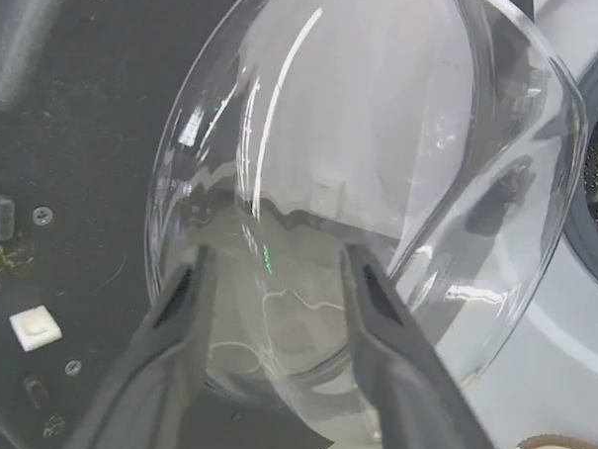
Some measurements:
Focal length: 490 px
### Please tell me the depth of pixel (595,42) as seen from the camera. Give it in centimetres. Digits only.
43.6

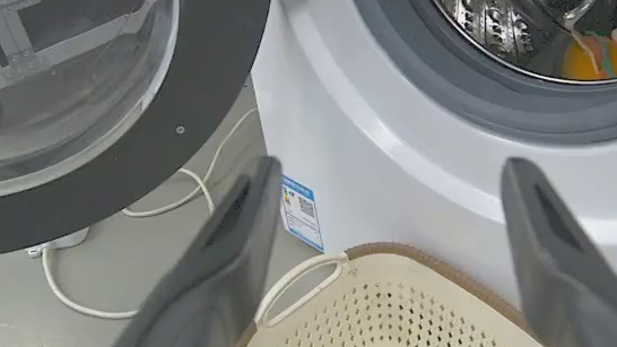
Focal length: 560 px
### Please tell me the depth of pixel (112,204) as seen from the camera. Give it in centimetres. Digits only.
53.5

